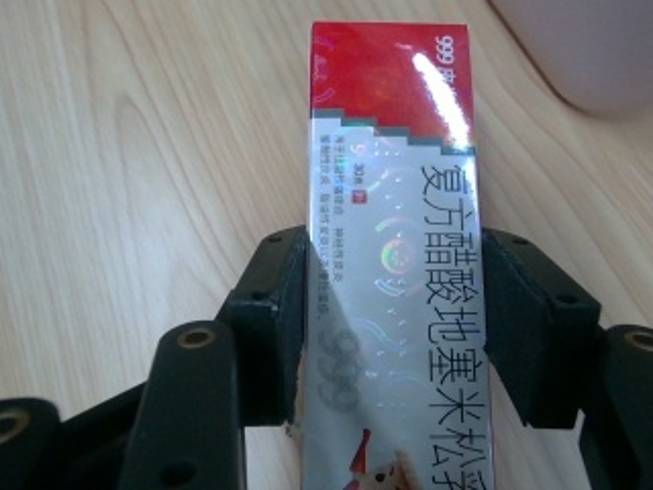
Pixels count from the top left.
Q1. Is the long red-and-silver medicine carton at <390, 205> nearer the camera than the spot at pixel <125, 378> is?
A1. yes

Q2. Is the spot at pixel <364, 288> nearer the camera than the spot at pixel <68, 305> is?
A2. yes

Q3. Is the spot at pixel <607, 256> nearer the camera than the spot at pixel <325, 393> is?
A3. no

